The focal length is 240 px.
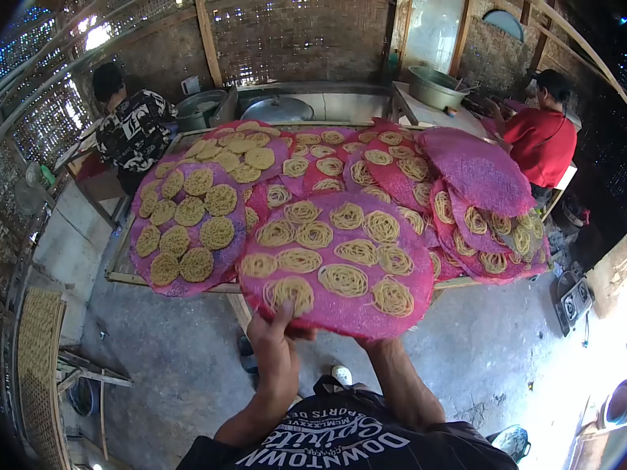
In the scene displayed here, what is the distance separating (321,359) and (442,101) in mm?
1586

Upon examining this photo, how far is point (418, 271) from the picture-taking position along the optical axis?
1.347 ft

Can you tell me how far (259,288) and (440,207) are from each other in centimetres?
41.8

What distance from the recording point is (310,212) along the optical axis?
20.08 inches

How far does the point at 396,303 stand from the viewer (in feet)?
1.121

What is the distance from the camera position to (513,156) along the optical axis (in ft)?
3.491

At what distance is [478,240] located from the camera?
0.464 metres

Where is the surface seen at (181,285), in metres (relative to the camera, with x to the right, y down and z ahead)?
(-0.267, 0.102, 0.426)

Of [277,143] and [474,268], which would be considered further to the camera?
[277,143]

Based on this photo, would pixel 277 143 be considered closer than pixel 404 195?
No

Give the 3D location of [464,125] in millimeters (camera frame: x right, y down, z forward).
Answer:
(843, -608, 1046)

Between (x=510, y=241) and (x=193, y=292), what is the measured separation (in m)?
0.720

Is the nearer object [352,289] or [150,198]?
[352,289]

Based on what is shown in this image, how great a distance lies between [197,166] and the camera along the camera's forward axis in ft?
1.771

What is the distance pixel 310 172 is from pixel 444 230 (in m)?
0.350

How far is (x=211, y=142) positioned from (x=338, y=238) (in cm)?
47.4

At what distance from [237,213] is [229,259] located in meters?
0.113

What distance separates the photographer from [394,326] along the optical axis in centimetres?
30.9

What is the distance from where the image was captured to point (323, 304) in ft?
1.065

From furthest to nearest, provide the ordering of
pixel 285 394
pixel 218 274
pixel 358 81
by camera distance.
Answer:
pixel 358 81 > pixel 218 274 > pixel 285 394

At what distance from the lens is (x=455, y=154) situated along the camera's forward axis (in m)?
0.517

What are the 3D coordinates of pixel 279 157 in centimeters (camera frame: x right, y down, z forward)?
(-9.1, -20.3, 60.9)

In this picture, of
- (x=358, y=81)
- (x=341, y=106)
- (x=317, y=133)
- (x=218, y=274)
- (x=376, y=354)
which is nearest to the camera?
(x=376, y=354)
